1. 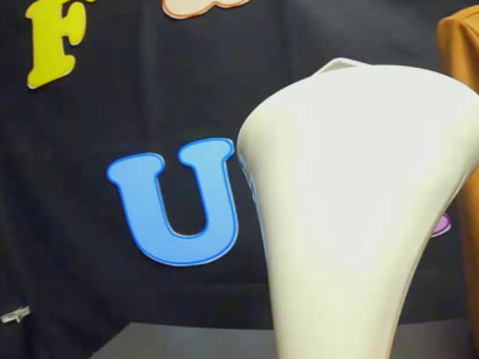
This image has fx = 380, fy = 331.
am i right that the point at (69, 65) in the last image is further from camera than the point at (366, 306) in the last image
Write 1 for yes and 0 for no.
1

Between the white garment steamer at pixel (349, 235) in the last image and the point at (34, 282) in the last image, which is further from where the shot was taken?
point at (34, 282) in the last image

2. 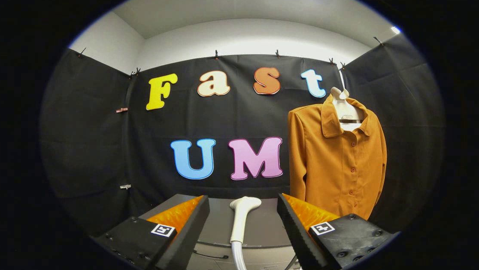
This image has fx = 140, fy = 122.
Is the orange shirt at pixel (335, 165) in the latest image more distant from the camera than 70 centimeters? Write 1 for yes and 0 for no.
0

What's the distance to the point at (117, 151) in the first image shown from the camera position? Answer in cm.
94.9

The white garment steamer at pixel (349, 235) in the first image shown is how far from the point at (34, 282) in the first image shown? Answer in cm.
130.7

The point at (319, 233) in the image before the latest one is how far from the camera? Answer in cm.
11.8

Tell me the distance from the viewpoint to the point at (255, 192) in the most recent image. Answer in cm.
91.3

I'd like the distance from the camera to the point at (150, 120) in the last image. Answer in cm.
96.0

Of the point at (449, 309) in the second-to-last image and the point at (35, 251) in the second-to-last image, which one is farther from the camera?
point at (35, 251) in the second-to-last image

